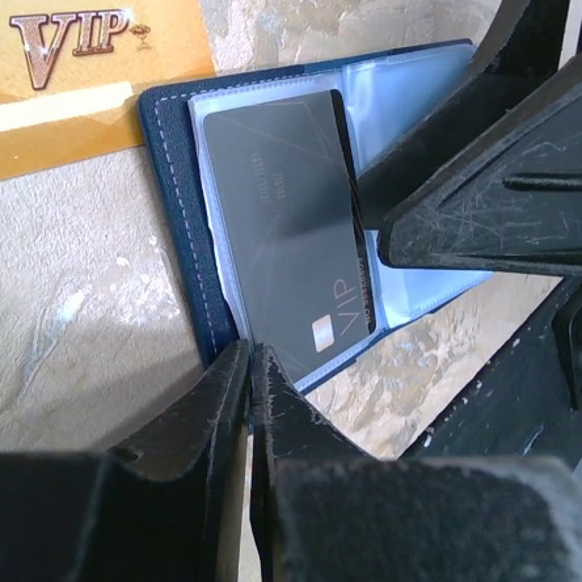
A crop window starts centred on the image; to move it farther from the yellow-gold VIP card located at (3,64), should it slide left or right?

Right.

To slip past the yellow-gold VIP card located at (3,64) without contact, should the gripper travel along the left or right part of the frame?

Right.

